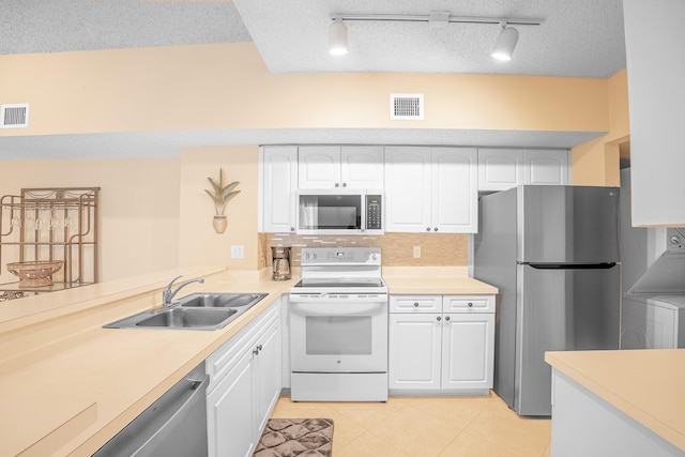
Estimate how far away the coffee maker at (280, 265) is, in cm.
308.0
